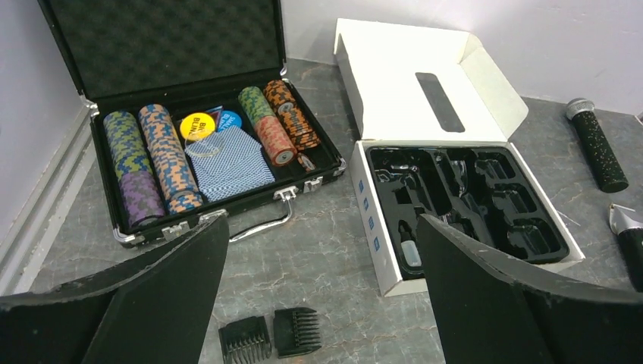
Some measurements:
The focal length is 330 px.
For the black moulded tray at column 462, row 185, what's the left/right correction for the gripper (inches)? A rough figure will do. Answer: 8 right
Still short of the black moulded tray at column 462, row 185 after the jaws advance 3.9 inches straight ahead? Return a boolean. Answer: True
